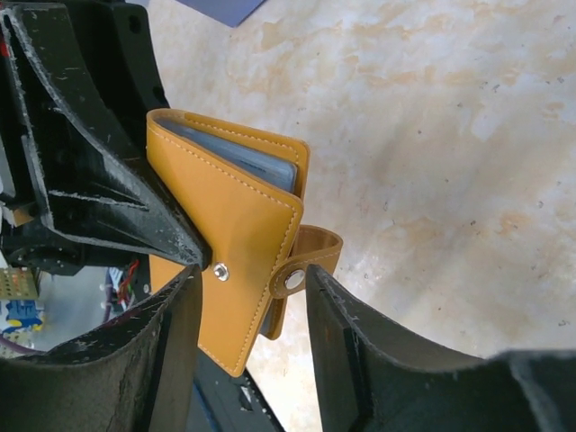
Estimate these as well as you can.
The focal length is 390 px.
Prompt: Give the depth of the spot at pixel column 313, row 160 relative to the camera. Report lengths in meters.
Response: 0.30 m

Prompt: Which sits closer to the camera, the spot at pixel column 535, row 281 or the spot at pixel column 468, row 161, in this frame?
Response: The spot at pixel column 535, row 281

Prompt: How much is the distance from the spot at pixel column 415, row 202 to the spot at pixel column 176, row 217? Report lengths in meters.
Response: 0.14 m

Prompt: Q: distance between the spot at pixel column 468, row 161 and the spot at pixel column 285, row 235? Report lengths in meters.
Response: 0.13 m

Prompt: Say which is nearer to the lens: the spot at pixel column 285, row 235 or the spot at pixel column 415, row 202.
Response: The spot at pixel column 285, row 235

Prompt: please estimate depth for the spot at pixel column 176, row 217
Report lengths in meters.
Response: 0.16 m

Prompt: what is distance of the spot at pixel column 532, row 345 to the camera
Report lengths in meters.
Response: 0.19 m

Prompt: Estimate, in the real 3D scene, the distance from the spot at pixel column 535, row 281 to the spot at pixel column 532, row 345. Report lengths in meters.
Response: 0.03 m

